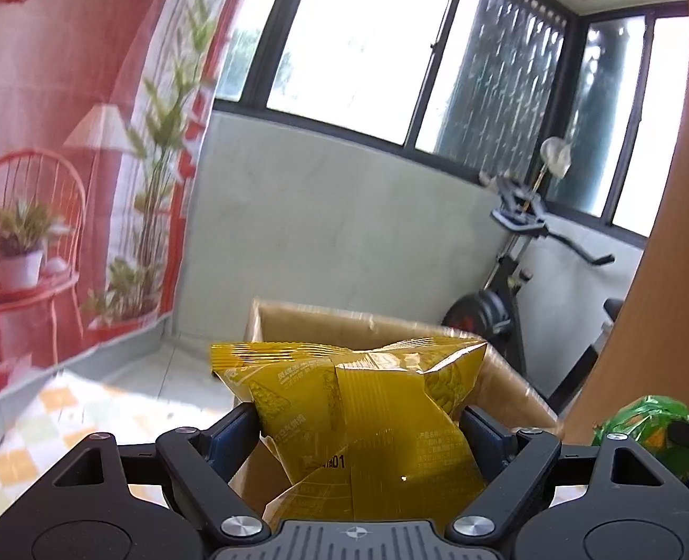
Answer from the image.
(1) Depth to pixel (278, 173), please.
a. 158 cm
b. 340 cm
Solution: a
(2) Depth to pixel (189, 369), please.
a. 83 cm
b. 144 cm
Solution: b
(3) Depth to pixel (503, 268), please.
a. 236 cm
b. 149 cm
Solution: b
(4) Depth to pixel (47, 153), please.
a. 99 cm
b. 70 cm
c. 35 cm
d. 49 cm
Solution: b
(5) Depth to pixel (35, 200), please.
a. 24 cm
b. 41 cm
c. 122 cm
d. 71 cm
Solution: d
